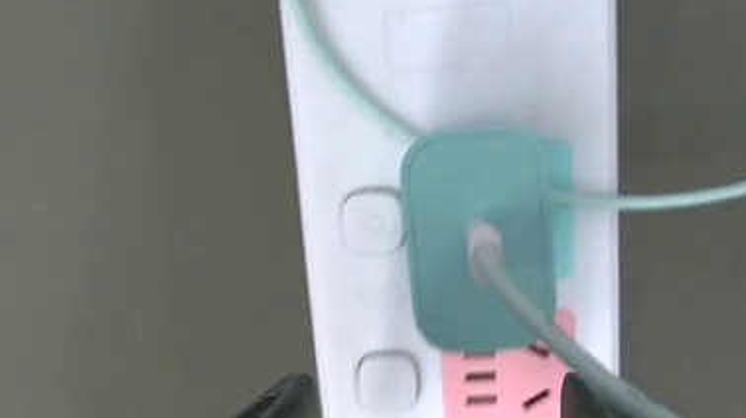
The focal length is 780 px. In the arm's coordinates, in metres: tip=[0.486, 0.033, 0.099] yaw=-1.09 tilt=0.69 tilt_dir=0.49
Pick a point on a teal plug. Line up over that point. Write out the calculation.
Teal plug: pixel (472, 241)
Going straight down, the gripper lands at: (441, 335)
Gap right in the image: about 0.008 m
Gap up in the image: about 0.023 m
Image right, in the arm's axes = (cos(yaw), sin(yaw)) = (cos(-1.09), sin(-1.09)) = (0.462, -0.887)
Image up, in the arm's axes = (-sin(yaw), cos(yaw)) = (0.887, 0.462)
Move = gap right * image right + gap up * image up = 0.008 * (0.462, -0.887) + 0.023 * (0.887, 0.462) = (0.024, 0.004) m
Target = tip + move = (0.486, 0.033) + (0.024, 0.004) = (0.510, 0.037) m
Length of the move = sqrt(0.024^2 + 0.004^2) = 0.024 m
Lined up before the move (within 0.02 m)? 0.024 >= 0.02, so no
